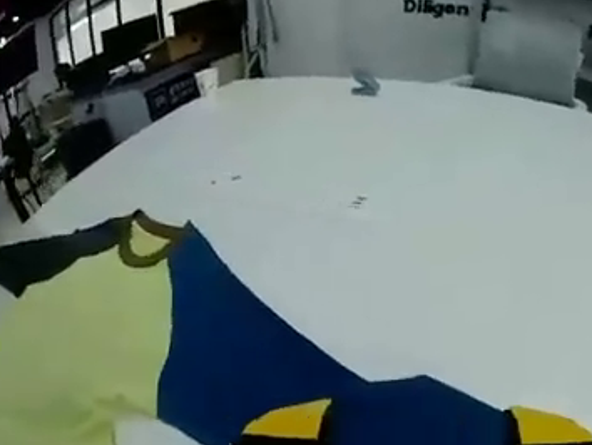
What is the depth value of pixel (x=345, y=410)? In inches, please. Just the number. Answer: 9
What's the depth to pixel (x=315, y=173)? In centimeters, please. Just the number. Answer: 50
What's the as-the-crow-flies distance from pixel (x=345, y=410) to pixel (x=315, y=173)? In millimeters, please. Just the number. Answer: 346
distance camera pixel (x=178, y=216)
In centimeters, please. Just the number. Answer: 48
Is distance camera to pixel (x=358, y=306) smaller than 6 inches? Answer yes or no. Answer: No.
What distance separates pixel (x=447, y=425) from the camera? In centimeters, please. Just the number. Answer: 19
